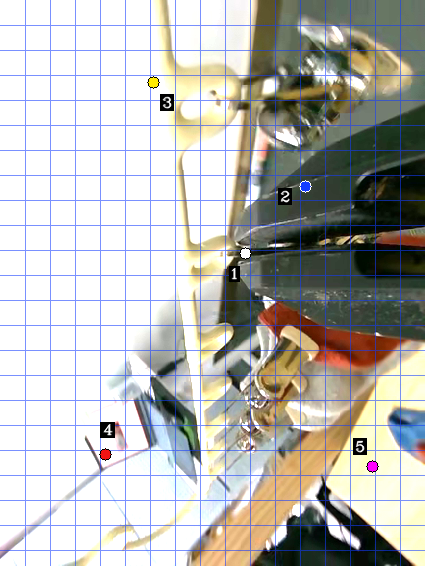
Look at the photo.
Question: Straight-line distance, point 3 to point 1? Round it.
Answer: 5cm.

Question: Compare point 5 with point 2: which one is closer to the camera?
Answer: Point 2.

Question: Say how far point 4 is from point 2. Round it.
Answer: 144cm.

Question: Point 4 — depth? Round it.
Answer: 128cm.

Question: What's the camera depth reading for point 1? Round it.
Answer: 9cm.

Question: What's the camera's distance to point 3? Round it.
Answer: 7cm.

